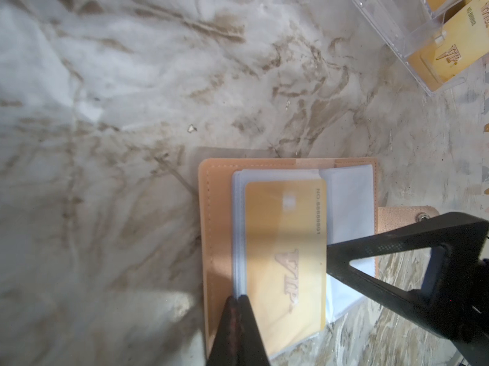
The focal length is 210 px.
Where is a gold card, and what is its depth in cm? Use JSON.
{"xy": [286, 205], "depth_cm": 10.5}
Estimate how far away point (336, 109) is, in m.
0.153
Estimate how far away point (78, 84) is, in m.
0.070
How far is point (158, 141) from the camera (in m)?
0.085
